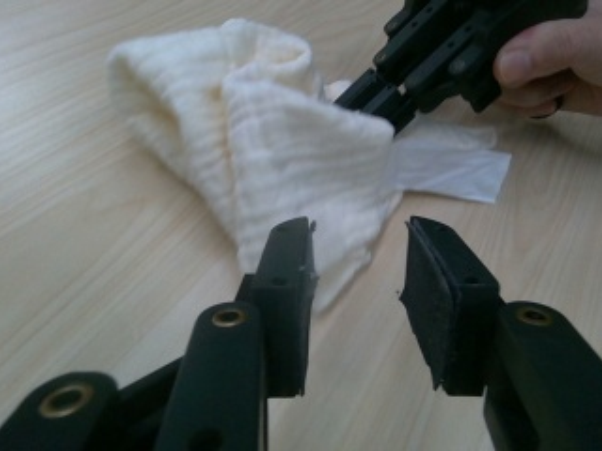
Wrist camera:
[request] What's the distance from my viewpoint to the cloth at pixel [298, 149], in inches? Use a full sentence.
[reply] The camera is separated from the cloth at pixel [298, 149] by 7.1 in.
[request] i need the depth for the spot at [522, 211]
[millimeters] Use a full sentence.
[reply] The estimated depth of the spot at [522, 211] from the camera is 232 mm.
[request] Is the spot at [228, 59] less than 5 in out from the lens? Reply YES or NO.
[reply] NO
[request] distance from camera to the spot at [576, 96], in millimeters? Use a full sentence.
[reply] The spot at [576, 96] lies at roughly 233 mm from the camera.
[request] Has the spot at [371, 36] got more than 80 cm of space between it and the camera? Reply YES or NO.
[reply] NO
